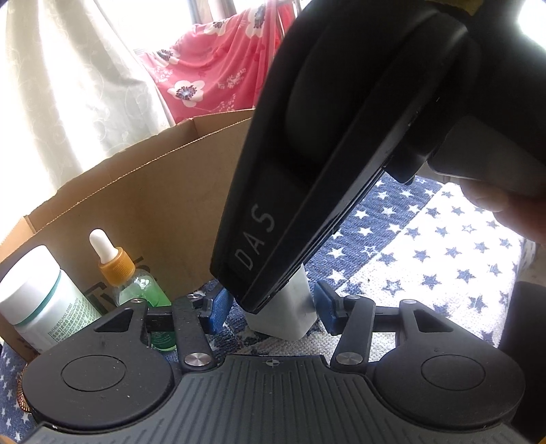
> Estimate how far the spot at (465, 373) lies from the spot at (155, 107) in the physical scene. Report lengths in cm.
115.8 cm
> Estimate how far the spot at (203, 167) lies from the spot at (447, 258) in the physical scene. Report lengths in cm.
18.1 cm
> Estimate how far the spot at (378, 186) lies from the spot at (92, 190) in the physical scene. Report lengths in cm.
34.0 cm
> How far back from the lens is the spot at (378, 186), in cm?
27.1 cm
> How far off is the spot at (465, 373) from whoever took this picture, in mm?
44 mm
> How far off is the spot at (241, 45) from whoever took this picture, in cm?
101.7 cm
